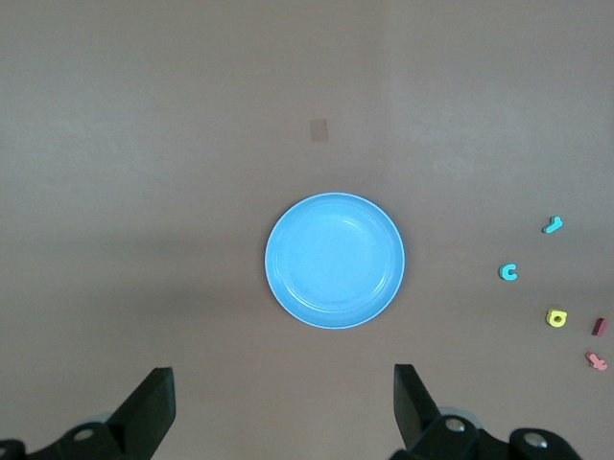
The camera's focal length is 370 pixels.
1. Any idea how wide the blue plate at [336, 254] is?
roughly 7.8 in
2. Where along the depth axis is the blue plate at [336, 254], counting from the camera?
I'd say 21.5 in.
